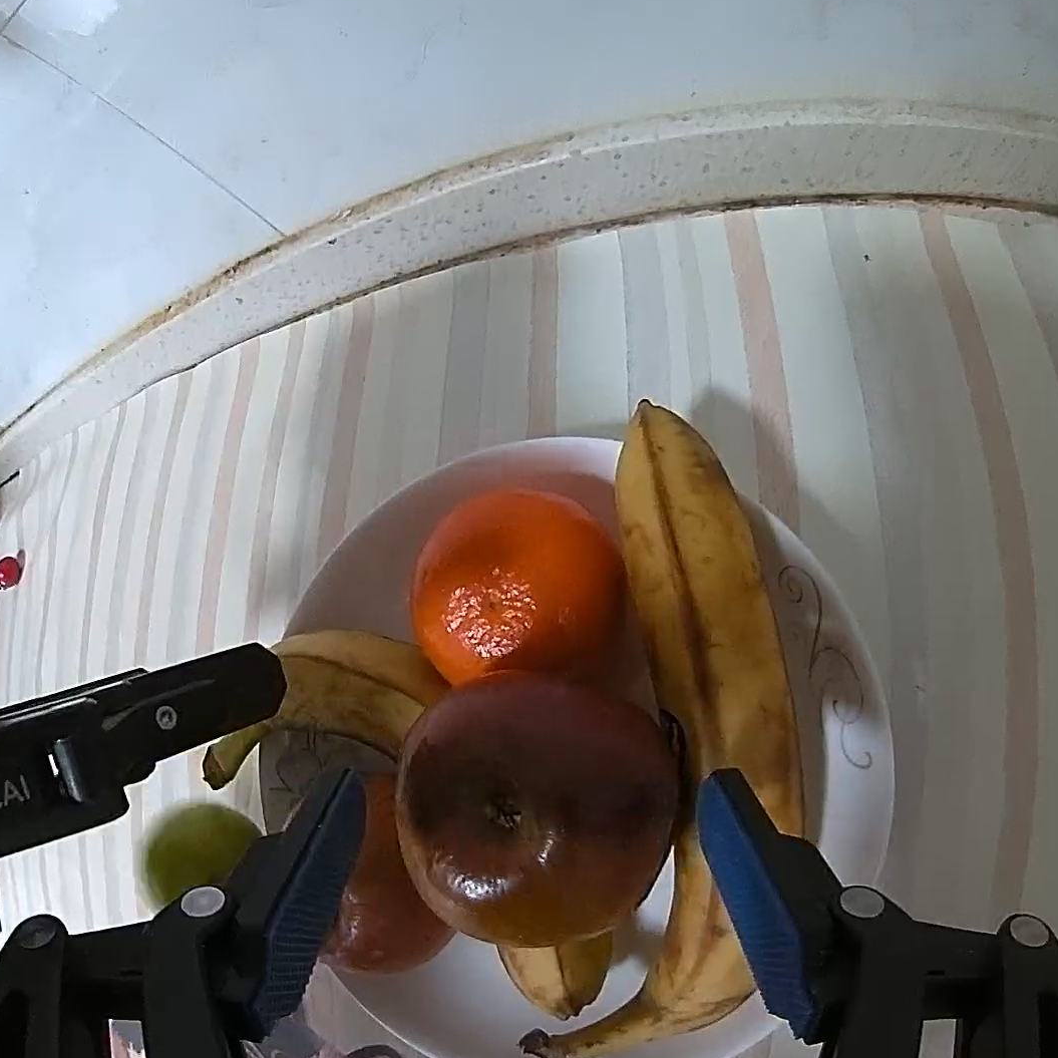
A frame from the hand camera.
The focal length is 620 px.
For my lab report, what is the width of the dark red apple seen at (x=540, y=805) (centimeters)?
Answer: Just about 5.7 cm.
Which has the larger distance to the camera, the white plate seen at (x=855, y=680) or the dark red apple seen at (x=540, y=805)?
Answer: The white plate, it's more distant.
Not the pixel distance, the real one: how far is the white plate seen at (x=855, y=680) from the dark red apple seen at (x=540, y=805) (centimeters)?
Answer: My estimate is 9.1 cm.
